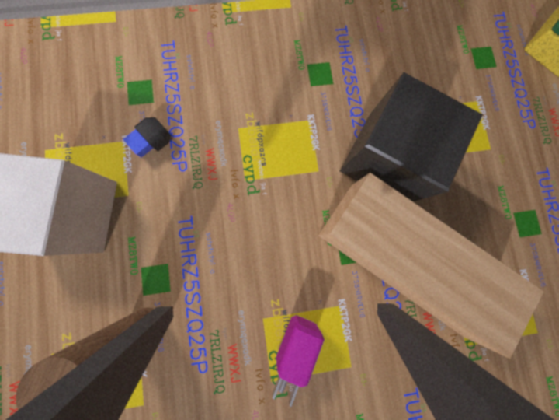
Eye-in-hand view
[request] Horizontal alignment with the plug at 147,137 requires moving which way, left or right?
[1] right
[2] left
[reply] [2] left
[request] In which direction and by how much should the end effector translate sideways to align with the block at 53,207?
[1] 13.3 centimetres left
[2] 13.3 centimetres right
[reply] [1] 13.3 centimetres left
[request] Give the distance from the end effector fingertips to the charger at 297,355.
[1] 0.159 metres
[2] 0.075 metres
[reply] [2] 0.075 metres
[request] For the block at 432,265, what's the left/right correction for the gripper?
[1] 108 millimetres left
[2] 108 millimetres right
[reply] [2] 108 millimetres right
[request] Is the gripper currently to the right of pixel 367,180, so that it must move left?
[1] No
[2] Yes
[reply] [1] No
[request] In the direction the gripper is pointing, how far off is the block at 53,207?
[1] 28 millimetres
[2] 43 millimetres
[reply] [2] 43 millimetres
